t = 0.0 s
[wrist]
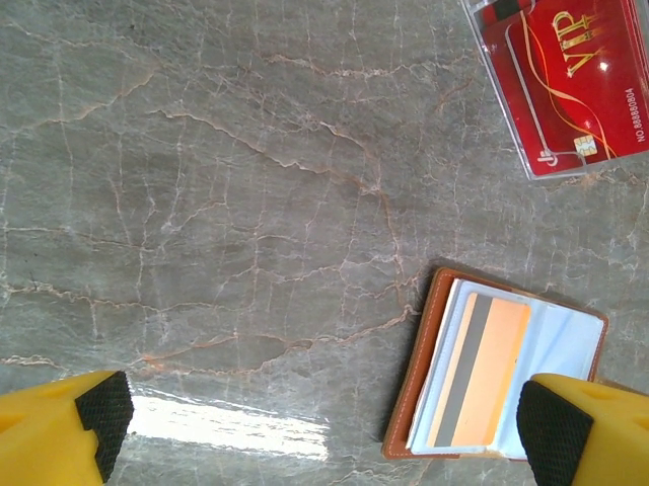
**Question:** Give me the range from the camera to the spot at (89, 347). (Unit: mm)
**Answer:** approximately 152 millimetres

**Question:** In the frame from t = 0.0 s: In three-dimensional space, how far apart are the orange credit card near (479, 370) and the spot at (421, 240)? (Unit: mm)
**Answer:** approximately 81 millimetres

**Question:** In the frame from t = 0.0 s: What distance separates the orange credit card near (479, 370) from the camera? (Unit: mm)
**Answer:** approximately 219 millimetres

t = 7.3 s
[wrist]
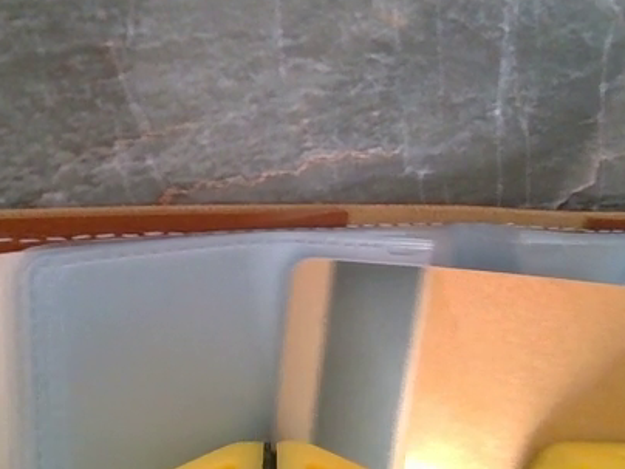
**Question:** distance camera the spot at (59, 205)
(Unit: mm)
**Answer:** approximately 74 millimetres

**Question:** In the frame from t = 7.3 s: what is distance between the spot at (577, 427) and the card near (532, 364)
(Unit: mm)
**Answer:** approximately 14 millimetres

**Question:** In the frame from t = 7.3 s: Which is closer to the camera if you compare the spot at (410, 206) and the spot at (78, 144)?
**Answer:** the spot at (78, 144)

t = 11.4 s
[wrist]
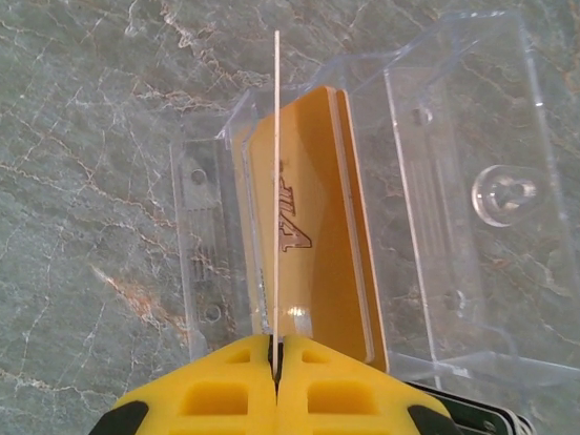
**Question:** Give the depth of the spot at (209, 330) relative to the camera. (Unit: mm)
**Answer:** approximately 180 millimetres

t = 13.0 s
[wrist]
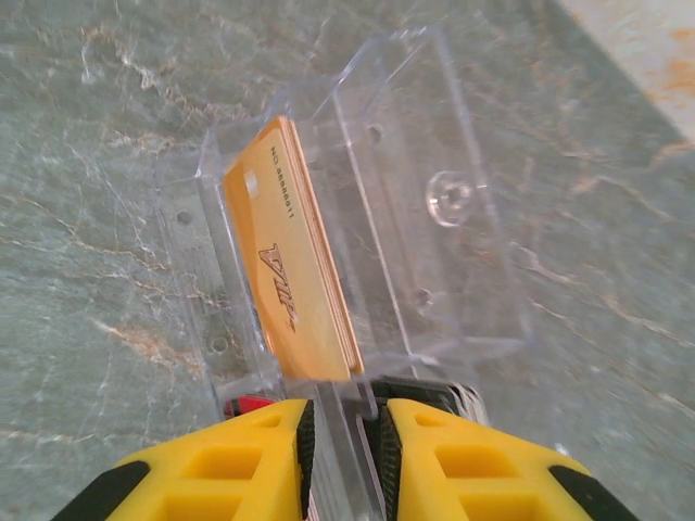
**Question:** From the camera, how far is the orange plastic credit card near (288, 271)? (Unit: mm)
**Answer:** approximately 149 millimetres

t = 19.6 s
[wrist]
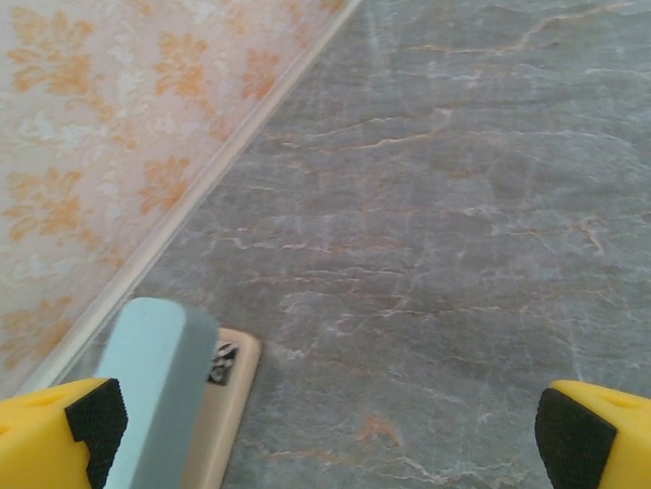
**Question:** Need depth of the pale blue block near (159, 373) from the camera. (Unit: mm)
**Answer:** approximately 158 millimetres

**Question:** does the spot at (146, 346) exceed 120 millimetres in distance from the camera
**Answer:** yes

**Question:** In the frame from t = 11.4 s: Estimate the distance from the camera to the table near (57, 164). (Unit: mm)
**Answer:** approximately 174 millimetres

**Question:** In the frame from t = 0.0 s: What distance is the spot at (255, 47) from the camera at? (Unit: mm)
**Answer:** approximately 161 millimetres

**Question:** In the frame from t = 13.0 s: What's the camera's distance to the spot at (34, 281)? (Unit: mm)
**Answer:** approximately 182 millimetres

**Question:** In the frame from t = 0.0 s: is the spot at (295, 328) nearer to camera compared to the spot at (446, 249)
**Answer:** yes

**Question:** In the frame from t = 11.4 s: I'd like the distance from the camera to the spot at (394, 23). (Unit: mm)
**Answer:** approximately 223 millimetres

